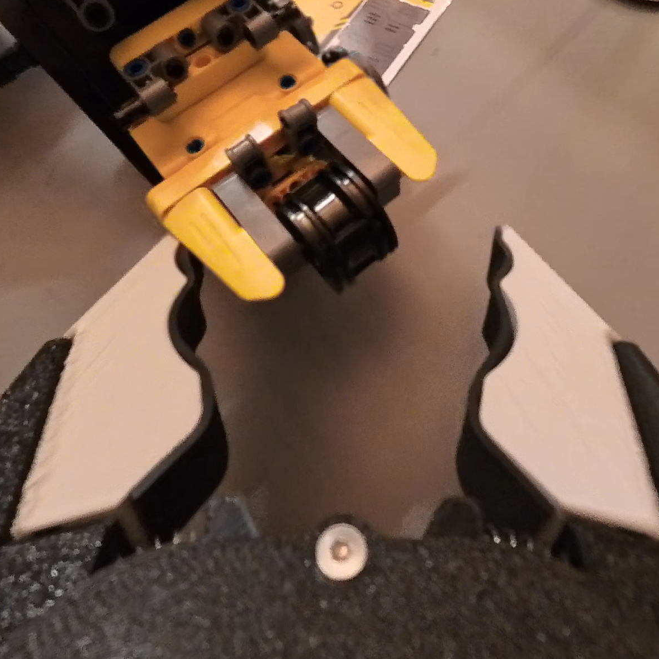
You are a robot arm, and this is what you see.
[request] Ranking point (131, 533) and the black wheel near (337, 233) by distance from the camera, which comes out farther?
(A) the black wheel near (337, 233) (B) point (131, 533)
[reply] (A)
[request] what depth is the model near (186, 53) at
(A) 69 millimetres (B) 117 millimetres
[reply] (B)
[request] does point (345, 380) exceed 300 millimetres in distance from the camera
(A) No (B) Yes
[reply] (A)
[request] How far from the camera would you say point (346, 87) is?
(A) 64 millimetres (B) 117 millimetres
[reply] (B)
